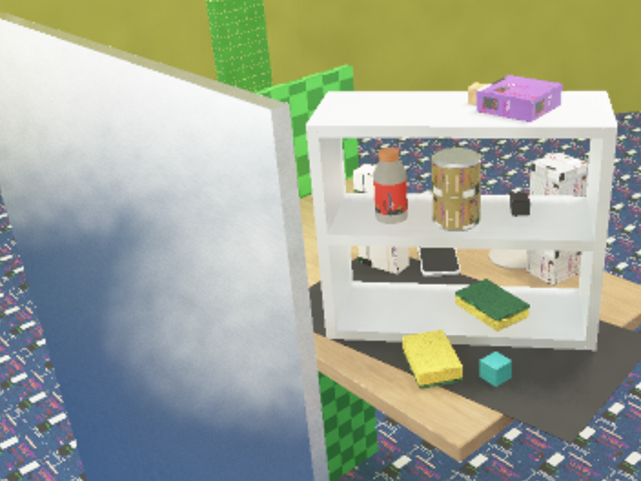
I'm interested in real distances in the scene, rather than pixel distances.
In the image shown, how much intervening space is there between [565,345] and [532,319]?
0.244 feet

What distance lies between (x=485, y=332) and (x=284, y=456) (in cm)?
48.3

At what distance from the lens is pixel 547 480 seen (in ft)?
7.13

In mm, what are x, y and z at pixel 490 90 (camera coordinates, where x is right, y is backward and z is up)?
(244, -1146, 215)

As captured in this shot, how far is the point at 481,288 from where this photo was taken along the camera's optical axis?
135.0cm

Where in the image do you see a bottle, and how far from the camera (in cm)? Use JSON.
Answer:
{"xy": [390, 188], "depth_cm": 123.1}

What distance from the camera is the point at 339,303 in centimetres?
134.7

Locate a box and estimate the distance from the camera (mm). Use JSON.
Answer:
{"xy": [519, 99], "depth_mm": 1106}

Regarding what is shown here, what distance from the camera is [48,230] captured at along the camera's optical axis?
1.30 metres

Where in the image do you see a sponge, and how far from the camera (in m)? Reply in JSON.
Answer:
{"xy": [432, 359], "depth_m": 1.206}

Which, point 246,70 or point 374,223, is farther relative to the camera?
point 246,70

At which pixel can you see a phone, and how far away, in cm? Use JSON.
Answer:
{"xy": [439, 261], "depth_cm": 151.6}

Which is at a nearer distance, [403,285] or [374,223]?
[374,223]

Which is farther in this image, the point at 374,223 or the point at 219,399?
the point at 374,223

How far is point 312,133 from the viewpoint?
3.839 ft

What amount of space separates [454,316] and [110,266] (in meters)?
0.55

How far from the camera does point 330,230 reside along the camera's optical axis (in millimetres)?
1256

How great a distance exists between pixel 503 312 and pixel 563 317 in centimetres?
10.5

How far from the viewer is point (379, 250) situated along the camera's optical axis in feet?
4.94

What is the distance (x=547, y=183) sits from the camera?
1354 mm

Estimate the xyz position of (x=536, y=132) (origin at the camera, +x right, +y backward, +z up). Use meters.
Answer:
(0.298, -1.098, 0.150)
